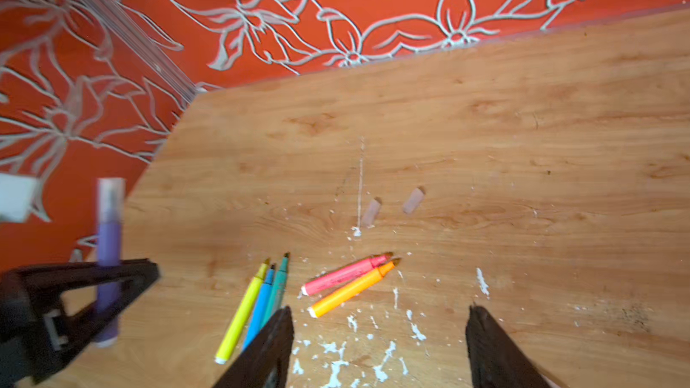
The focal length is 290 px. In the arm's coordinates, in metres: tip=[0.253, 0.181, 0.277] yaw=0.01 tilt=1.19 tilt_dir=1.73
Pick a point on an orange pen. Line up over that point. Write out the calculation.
Orange pen: at (368, 279)
Going straight down, the gripper lands at: (469, 379)
Error right in the picture ≈ -0.102 m
Error up in the picture ≈ 0.098 m
Picture right, in the arm's axes = (cos(yaw), sin(yaw)) = (cos(0.01), sin(0.01)) = (1.000, 0.010)
Picture up, in the arm's axes = (-sin(yaw), cos(yaw)) = (-0.010, 1.000)
Move = error right * picture right + error up * picture up = -0.102 * (1.000, 0.010) + 0.098 * (-0.010, 1.000) = (-0.103, 0.097) m
New position = tip + move = (0.253, 0.181) + (-0.103, 0.097) = (0.150, 0.278) m
Length of the move = sqrt((-0.103)^2 + 0.097^2) = 0.141 m
Lined up before moving (within 0.02 m)? 0.141 >= 0.02, so no
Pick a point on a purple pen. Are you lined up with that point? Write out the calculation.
Purple pen: at (110, 185)
Going straight down, the gripper lands at: (469, 379)
Error right in the picture ≈ -0.249 m
Error up in the picture ≈ 0.120 m
Picture right, in the arm's axes = (cos(yaw), sin(yaw)) = (cos(0.01), sin(0.01)) = (1.000, 0.010)
Picture up, in the arm's axes = (-sin(yaw), cos(yaw)) = (-0.010, 1.000)
Move = error right * picture right + error up * picture up = -0.249 * (1.000, 0.010) + 0.120 * (-0.010, 1.000) = (-0.250, 0.118) m
New position = tip + move = (0.253, 0.181) + (-0.250, 0.118) = (0.003, 0.299) m
Length of the move = sqrt((-0.250)^2 + 0.118^2) = 0.276 m
Lined up (within 0.02 m)? 0.276 >= 0.02, so no
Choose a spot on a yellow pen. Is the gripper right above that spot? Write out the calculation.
Yellow pen: at (246, 306)
Going straight down, the gripper lands at: (469, 379)
Error right in the picture ≈ -0.277 m
Error up in the picture ≈ 0.084 m
Picture right, in the arm's axes = (cos(yaw), sin(yaw)) = (cos(0.01), sin(0.01)) = (1.000, 0.010)
Picture up, in the arm's axes = (-sin(yaw), cos(yaw)) = (-0.010, 1.000)
Move = error right * picture right + error up * picture up = -0.277 * (1.000, 0.010) + 0.084 * (-0.010, 1.000) = (-0.278, 0.081) m
New position = tip + move = (0.253, 0.181) + (-0.278, 0.081) = (-0.025, 0.262) m
Length of the move = sqrt((-0.278)^2 + 0.081^2) = 0.290 m
Lined up (within 0.02 m)? 0.290 >= 0.02, so no
